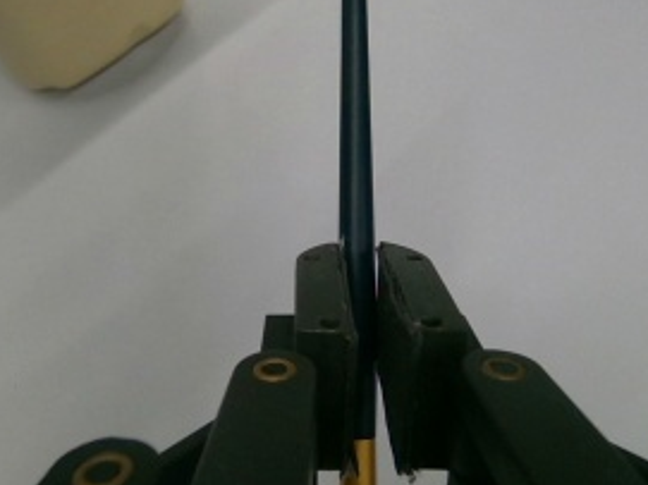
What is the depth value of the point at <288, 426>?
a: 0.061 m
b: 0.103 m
a
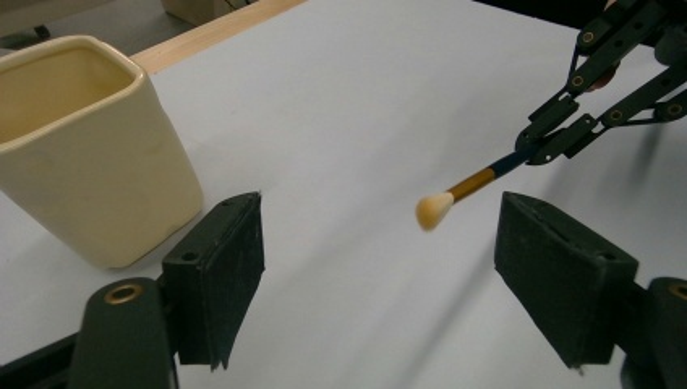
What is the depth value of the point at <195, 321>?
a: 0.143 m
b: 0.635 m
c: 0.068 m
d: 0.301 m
c
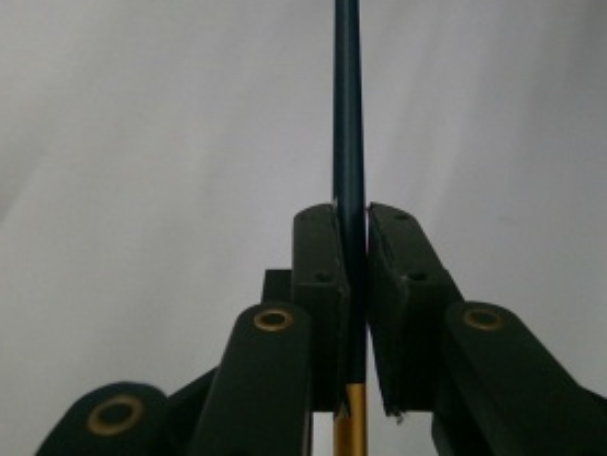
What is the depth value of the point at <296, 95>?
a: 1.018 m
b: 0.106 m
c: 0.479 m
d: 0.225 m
d
